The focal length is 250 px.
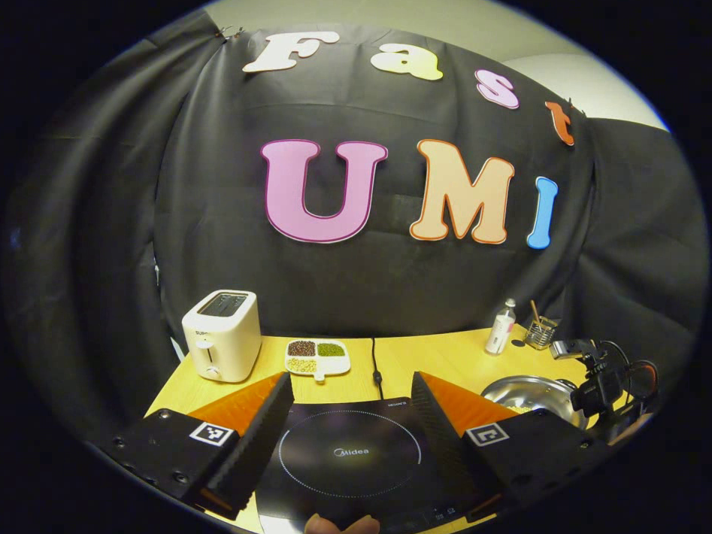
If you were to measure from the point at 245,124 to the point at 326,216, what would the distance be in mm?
374

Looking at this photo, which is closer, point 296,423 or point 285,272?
point 296,423

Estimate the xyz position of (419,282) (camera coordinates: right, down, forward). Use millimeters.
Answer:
(176, 49, 650)

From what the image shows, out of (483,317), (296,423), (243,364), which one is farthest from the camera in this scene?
(483,317)

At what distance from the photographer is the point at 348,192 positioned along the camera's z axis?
54.9 centimetres

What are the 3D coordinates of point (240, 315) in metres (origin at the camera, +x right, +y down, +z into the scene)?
(-0.237, 0.114, 0.446)

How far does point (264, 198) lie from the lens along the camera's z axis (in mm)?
551

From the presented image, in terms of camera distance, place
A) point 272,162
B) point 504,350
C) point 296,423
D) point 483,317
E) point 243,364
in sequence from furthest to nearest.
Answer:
point 483,317, point 504,350, point 272,162, point 243,364, point 296,423

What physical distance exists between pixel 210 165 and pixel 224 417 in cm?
66.2

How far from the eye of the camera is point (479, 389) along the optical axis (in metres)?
0.428

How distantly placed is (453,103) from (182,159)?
79.4 centimetres

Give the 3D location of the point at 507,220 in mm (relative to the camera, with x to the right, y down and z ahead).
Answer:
(457, -158, 606)

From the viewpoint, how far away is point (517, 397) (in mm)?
336

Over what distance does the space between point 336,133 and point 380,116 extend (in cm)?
12.8

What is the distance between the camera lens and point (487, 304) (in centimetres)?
70.5

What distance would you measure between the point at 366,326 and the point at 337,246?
0.285m

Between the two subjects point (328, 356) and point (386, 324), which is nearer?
point (328, 356)

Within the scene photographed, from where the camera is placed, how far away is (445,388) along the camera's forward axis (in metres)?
0.115

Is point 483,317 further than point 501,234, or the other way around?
point 483,317

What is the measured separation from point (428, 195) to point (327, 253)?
302 mm

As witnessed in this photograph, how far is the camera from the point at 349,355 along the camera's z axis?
576 mm

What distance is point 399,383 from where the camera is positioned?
47.0 centimetres

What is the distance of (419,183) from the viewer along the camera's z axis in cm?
55.6
